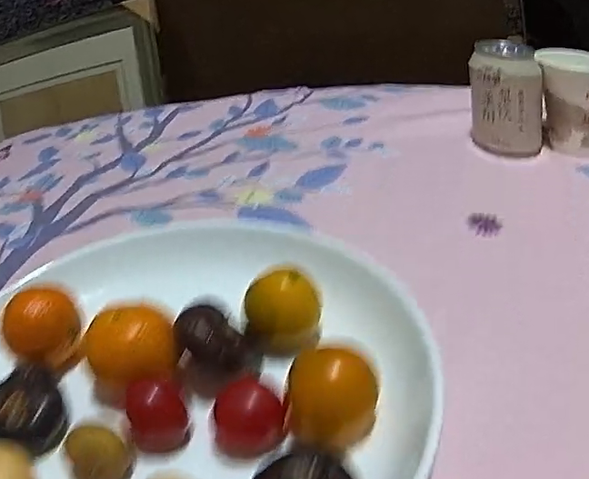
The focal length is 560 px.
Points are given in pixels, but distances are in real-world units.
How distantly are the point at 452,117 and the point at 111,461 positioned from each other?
18.48 inches

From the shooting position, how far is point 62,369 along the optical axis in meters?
0.274

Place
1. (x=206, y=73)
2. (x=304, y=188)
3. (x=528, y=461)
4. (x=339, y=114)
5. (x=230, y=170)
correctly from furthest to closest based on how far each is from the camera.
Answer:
(x=206, y=73), (x=339, y=114), (x=230, y=170), (x=304, y=188), (x=528, y=461)

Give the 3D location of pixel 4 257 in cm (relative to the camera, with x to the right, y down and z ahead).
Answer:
(-23.2, 0.7, 41.0)

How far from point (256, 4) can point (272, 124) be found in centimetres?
84.0

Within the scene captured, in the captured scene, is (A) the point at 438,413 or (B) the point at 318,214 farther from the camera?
(B) the point at 318,214

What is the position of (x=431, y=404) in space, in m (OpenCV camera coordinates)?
(0.052, 0.058, 0.198)

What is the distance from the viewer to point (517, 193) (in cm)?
41.2

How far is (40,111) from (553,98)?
52.73 inches

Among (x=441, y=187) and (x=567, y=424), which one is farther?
(x=441, y=187)

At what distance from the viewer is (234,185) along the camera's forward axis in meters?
0.459

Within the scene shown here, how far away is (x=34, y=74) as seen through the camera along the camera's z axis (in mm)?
1382

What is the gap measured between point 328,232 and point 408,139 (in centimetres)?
17.3

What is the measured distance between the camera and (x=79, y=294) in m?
0.314

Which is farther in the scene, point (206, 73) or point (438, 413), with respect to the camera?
point (206, 73)

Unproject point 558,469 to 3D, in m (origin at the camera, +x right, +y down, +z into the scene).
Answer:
(0.118, 0.086, 0.206)

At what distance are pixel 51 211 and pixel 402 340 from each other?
35.2 cm

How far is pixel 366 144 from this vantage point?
0.503 metres

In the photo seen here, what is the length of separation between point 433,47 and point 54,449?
1.234 metres

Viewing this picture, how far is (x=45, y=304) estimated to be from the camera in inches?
10.24

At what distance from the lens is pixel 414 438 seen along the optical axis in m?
0.193

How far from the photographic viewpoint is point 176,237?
0.329 m

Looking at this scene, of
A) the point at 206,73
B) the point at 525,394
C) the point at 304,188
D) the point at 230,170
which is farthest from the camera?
the point at 206,73
